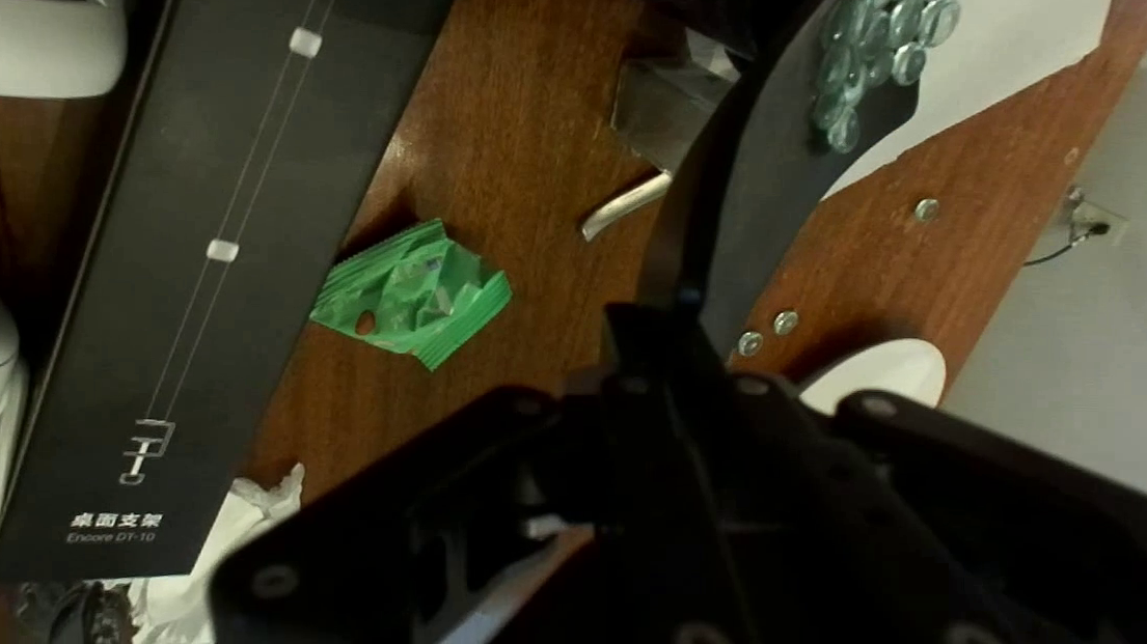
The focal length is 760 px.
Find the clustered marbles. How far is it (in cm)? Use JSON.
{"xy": [885, 32], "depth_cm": 16.9}
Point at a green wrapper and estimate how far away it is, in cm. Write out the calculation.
Location: (417, 297)
Opposite edges: (371, 346), (455, 241)
Size in pixels = sqrt((455 - 371)^2 + (346 - 241)^2) = 134 px
Physical size: about 6.9 cm
Distance from the camera = focal length * physical size / size in pixels = 760 * 6.9 / 134 = 39.1 cm
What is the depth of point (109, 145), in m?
0.273
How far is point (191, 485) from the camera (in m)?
0.342
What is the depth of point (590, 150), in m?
0.416
